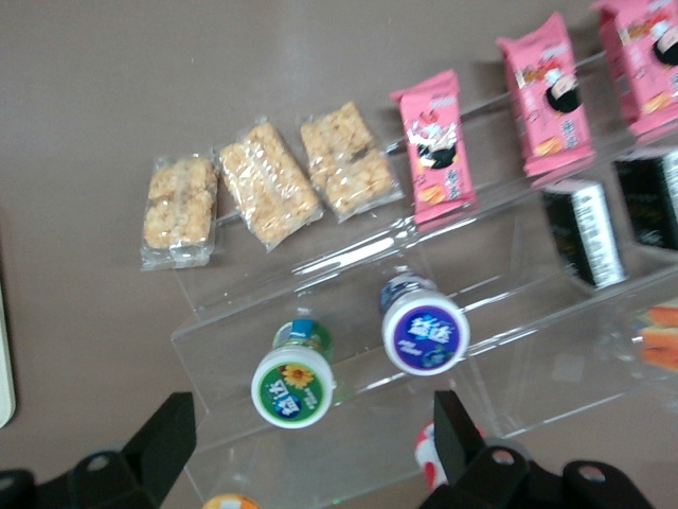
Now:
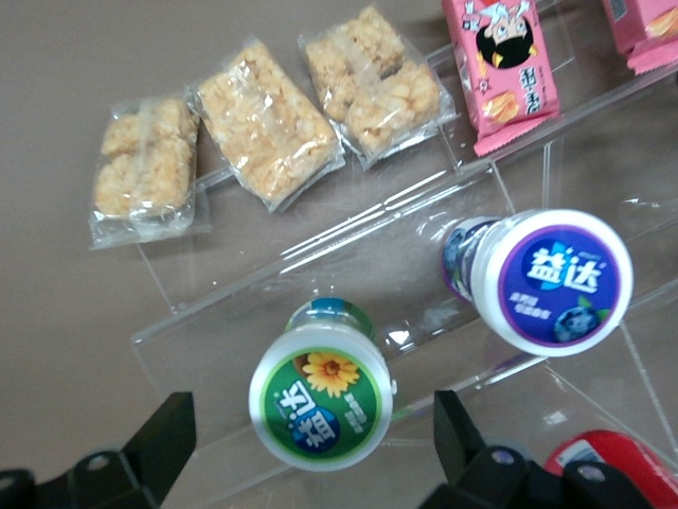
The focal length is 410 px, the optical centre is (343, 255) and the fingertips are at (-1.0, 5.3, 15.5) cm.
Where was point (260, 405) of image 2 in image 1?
[257, 391]
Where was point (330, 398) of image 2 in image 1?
[296, 389]
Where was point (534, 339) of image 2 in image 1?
[411, 365]
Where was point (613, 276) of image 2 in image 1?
[457, 334]
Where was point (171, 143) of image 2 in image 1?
[199, 196]
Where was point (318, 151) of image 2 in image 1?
[304, 213]
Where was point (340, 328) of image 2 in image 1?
[305, 350]
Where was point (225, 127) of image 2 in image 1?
[238, 184]
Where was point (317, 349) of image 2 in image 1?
[290, 363]
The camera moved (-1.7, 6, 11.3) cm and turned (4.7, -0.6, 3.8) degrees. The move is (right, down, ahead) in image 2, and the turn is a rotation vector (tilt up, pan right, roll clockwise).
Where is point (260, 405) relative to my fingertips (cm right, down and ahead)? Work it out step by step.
In image 1: (257, 391)
Lens distortion: small
Without the rotation = (257, 391) rotated by (-4.7, 0.6, -3.8) degrees = (269, 435)
Shift in y = 435 - 405 = 30 px
Pixels from centre = 435 - 255 = 180 px
Depth = (focal length * move down - pixels from centre * move ahead) / shift = (410 * 6 - 180 * 11.3) / 30 = (2460 - 2034) / 30 = 426 / 30 = 14.2 cm
Right of the camera = (x - centre x) * depth / focal length = (260 - 343) * 14.2 / 410 = -2.9 cm
Down from the camera = (y - centre y) * depth / focal length = (405 - 255) * 14.2 / 410 = 5.2 cm
From the fingertips = (right, down, depth) - fingertips = (-2.9, 5.2, 14.2) - (-1.0, 5.3, 15.5) = (-1.9, -0.1, -1.3) cm
Would the fingertips close on that exact spot? yes
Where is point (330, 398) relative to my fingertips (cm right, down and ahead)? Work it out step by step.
In image 1: (296, 389)
Lens distortion: small
Without the rotation = (296, 389) rotated by (-4.7, 0.6, -3.8) degrees = (309, 430)
Shift in y = 430 - 398 = 32 px
Pixels from centre = 430 - 255 = 175 px
Depth = (focal length * move down - pixels from centre * move ahead) / shift = (410 * 6 - 175 * 11.3) / 32 = (2460 - 1977.5) / 32 = 482.5 / 32 = 15.1 cm
Right of the camera = (x - centre x) * depth / focal length = (330 - 343) * 15.1 / 410 = -0.5 cm
Down from the camera = (y - centre y) * depth / focal length = (398 - 255) * 15.1 / 410 = 5.3 cm
From the fingertips = (right, down, depth) - fingertips = (-0.5, 5.3, 15.1) - (-1.0, 5.3, 15.5) = (0.5, 0.0, -0.4) cm
Would the fingertips close on that exact spot? yes
